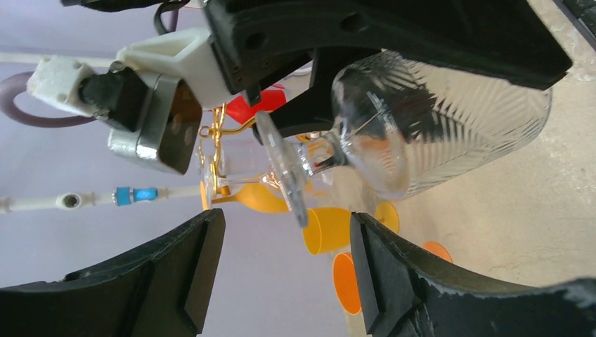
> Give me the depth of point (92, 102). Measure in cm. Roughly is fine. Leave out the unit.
12
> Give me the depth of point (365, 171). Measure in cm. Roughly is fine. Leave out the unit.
14
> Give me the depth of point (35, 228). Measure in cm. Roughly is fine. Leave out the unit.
68
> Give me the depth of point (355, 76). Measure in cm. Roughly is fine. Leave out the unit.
13
